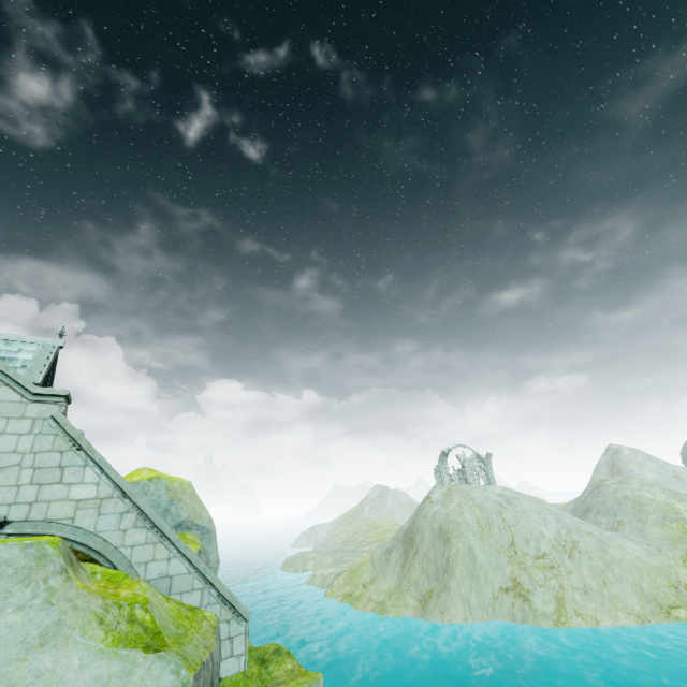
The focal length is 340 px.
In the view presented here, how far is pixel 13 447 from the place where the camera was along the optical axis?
8.05 m

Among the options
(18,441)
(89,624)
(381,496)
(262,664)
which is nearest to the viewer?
(89,624)

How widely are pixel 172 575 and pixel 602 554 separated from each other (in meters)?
28.7

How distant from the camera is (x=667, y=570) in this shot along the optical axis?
22609 millimetres

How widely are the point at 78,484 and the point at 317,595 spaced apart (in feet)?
123

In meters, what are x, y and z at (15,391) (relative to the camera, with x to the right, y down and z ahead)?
(-8.09, 1.18, 8.48)

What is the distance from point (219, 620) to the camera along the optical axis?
866cm

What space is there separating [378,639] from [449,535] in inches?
346

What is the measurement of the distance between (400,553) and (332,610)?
7.92 meters

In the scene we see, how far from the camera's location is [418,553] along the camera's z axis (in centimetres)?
2877

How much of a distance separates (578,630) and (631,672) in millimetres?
2770

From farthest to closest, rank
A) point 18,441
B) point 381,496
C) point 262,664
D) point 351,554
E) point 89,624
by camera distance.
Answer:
point 381,496 > point 351,554 > point 262,664 > point 18,441 > point 89,624

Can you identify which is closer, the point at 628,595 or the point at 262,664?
the point at 262,664

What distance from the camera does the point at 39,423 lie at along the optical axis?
27.7ft

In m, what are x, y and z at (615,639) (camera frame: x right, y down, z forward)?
(15.81, 17.18, 19.95)

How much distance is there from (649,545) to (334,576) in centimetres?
2794

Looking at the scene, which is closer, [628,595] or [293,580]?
[628,595]

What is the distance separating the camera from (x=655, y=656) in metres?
18.6

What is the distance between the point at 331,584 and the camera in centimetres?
3581

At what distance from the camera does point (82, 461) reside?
337 inches

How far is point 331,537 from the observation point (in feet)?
237

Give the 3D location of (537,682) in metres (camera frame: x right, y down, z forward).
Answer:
(11.15, 19.49, 19.77)

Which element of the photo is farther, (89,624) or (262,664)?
(262,664)
